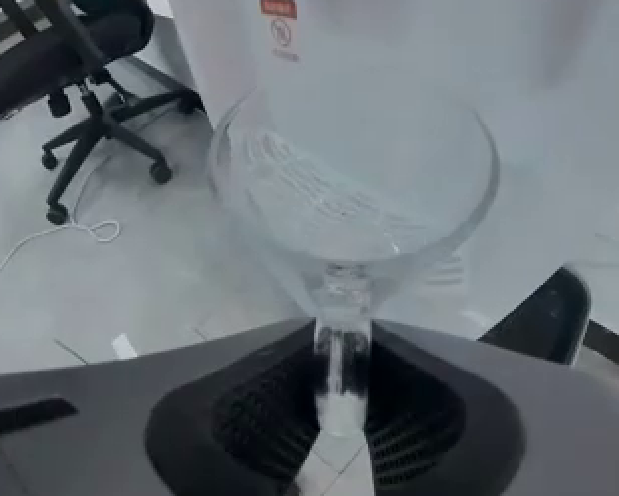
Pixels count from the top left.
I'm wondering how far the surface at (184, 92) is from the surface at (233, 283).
Approx. 84 cm.

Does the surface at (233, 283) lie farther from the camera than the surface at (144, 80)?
No.

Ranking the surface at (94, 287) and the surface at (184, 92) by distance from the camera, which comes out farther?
The surface at (184, 92).

